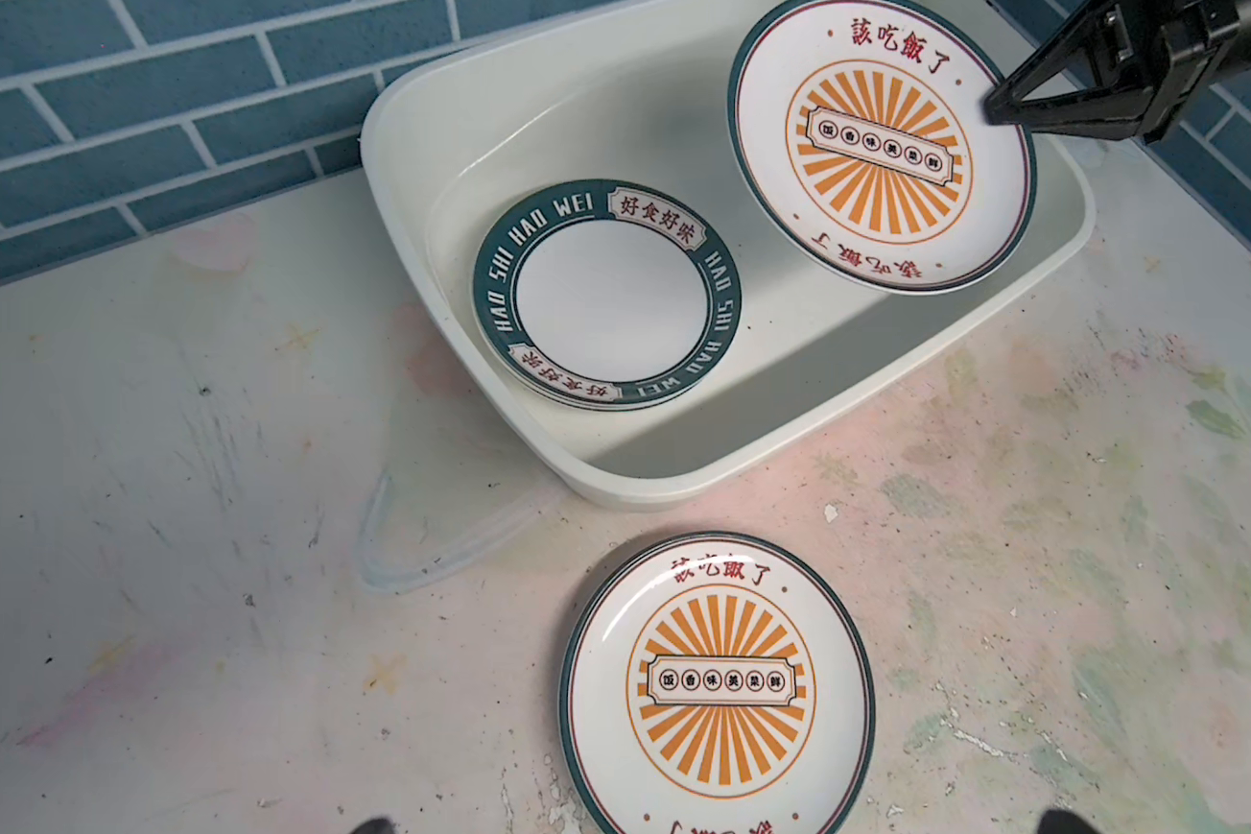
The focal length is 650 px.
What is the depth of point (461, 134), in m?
0.449
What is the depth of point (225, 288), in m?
0.430
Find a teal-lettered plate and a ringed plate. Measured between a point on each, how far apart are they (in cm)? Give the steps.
Teal-lettered plate: pixel (607, 278), depth: about 45.8 cm
Ringed plate: pixel (716, 682), depth: about 37.7 cm
Difference across the image: about 25.2 cm
Depth difference = 45.8 - 37.7 = 8.1 cm
Distance = sqrt(difference across the image^2 + depth difference^2) = sqrt(25.2^2 + 8.1^2) = 26.5 cm
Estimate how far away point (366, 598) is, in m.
0.368
